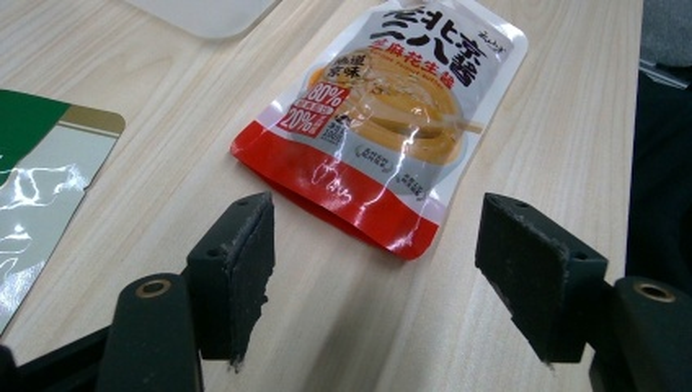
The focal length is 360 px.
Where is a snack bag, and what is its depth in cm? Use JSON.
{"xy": [361, 142], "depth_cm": 14.6}
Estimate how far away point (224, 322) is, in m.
0.070
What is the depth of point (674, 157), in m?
0.258
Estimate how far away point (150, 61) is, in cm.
17.9
